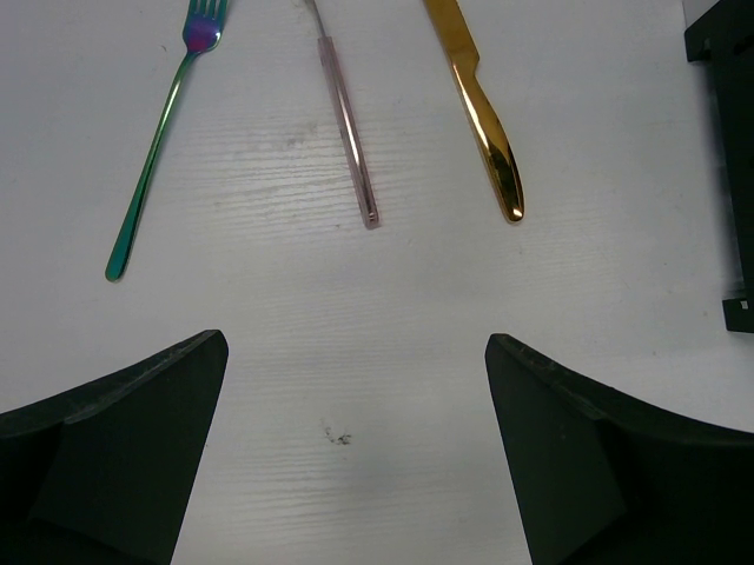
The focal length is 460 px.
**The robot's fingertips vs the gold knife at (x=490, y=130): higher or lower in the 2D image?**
lower

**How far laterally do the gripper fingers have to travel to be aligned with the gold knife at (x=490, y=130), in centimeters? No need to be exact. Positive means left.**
-8

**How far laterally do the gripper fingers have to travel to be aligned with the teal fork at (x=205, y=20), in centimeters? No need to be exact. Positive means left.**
10

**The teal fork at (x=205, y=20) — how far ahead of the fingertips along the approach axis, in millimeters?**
226

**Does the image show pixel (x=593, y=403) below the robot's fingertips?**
yes

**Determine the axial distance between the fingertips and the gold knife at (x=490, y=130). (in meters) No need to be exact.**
0.17

